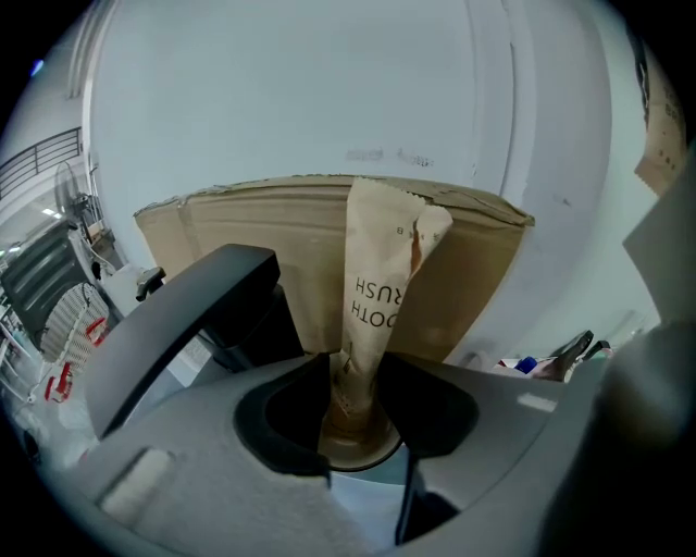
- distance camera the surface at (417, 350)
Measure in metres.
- 0.141 m.
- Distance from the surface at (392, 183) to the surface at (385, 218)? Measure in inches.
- 1.9 in.
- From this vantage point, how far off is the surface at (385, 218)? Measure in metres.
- 0.068 m.
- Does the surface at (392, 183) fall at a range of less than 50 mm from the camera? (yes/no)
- No.
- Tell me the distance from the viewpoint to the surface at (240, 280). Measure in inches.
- 2.6 in.
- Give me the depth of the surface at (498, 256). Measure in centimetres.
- 8.3 cm.
